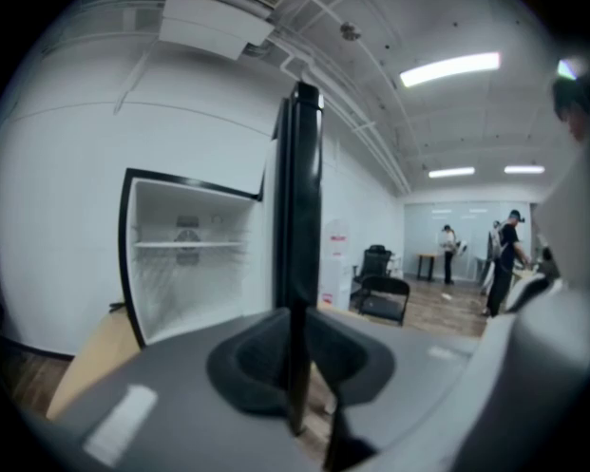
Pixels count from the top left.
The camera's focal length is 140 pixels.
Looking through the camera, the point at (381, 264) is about 2.319m away.
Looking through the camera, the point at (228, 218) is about 0.613m away.
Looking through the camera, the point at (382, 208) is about 3.317m away.
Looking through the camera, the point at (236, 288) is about 0.630m away.
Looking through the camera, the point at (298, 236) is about 0.110m away.
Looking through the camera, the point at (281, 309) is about 0.105m away.
